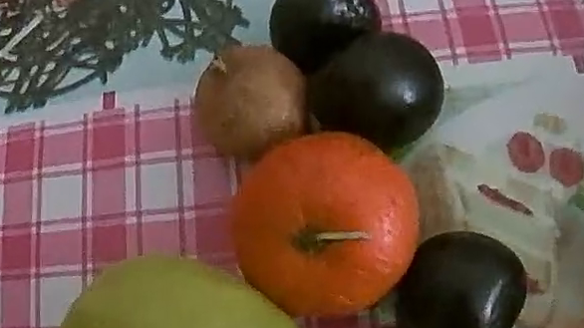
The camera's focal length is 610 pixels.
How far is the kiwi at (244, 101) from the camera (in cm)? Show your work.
True size ≈ 2.5 cm
Edges: (198, 127), (300, 71)
Size in pixels = sqrt((300 - 198)^2 + (127 - 71)^2) = 116 px
Depth = focal length * true size / size in pixels = 610 * 2.5 / 116 = 13.1 cm
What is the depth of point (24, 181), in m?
0.15
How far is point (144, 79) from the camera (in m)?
0.15
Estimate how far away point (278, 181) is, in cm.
11.2
